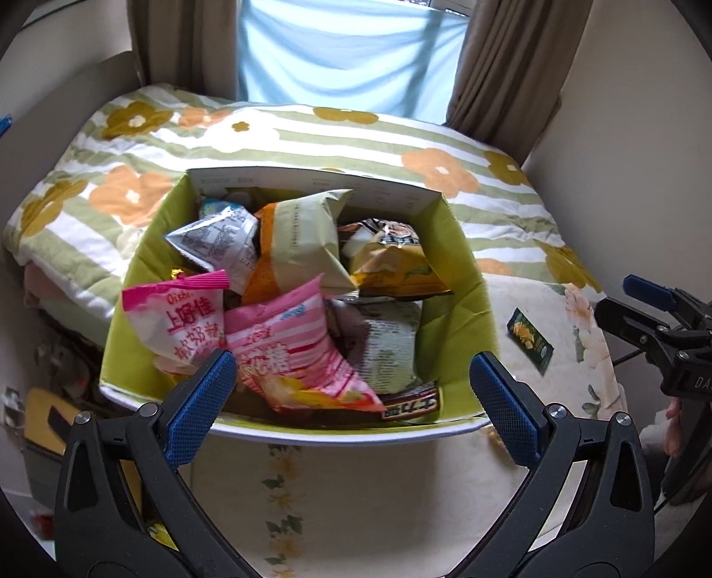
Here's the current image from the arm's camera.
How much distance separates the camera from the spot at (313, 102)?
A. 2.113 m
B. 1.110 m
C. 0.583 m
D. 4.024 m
B.
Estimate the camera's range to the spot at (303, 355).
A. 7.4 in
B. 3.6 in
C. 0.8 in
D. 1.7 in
A.
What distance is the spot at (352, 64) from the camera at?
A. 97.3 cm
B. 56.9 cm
A.
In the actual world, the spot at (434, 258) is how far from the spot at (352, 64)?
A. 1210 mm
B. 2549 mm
A.
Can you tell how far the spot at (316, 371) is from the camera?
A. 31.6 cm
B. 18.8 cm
B.
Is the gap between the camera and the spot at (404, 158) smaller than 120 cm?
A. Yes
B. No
A.
